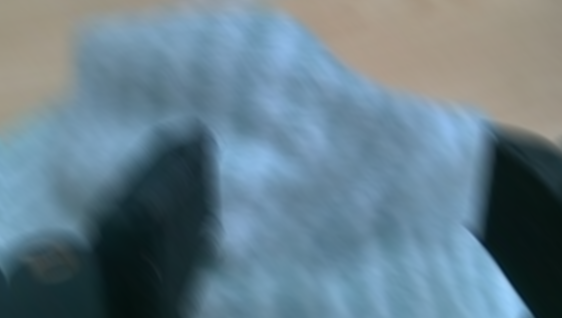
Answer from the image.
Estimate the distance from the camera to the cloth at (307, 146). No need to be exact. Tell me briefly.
0.17 metres from the camera.

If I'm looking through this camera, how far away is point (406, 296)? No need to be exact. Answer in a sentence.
The camera is 0.16 metres from point (406, 296).

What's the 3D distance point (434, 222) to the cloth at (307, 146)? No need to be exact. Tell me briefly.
About 0.05 metres, straight-line.

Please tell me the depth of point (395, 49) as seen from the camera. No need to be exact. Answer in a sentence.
I'd say 0.27 metres.

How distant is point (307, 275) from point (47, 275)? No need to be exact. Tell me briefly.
Around 0.11 metres.

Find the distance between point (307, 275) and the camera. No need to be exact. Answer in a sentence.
The camera is 0.17 metres from point (307, 275).

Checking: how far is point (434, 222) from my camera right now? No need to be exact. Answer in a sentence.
I'd say 0.18 metres.

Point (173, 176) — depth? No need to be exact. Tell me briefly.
Looks like 0.08 metres.

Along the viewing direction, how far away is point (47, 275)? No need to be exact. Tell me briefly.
About 0.06 metres from the camera.

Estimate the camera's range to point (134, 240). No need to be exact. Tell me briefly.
About 0.07 metres.

